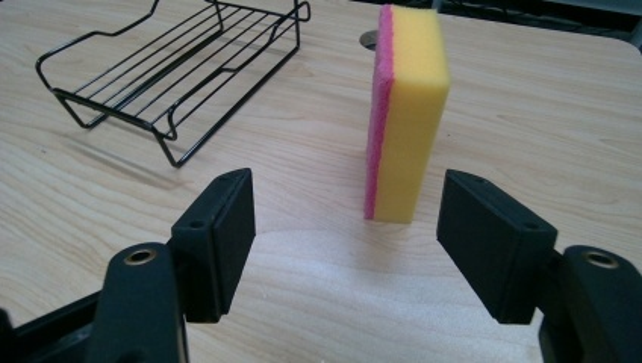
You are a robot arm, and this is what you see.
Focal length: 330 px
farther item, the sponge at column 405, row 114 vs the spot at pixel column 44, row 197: spot at pixel column 44, row 197
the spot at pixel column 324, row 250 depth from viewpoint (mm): 207
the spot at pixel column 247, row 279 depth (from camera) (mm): 197
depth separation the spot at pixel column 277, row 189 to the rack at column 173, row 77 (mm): 100
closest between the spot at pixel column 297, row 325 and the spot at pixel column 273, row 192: spot at pixel column 297, row 325
